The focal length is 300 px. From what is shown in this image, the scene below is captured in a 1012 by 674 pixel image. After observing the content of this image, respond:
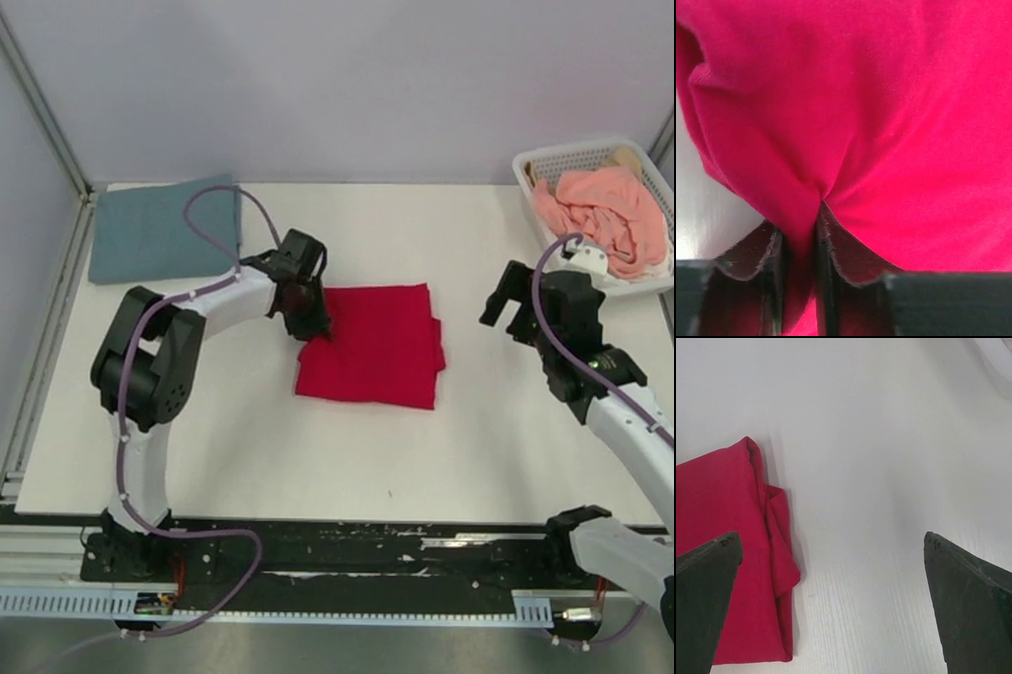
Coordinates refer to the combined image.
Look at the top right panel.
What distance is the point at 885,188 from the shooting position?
0.519 feet

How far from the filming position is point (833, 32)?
11.5cm

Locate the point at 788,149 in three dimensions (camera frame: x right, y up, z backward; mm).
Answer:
(-23, 8, -123)

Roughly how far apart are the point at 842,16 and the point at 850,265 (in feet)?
0.293

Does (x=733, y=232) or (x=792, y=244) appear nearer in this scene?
(x=792, y=244)

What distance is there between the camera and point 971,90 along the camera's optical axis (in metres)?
0.158

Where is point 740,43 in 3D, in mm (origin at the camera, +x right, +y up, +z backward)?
(-36, 43, -101)

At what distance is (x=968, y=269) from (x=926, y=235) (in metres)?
0.063

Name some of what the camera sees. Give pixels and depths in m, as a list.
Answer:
- red cloth [802,231]: 0.121 m

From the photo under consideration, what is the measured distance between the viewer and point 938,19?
5.14 inches

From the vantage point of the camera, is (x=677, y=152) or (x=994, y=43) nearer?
(x=677, y=152)

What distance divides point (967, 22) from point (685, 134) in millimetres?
126

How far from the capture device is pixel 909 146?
0.153m

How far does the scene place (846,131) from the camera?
13.5 cm

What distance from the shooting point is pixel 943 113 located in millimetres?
155

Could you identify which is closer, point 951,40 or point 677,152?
point 677,152

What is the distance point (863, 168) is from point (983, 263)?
144mm

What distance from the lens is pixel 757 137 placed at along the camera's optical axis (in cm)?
11.6
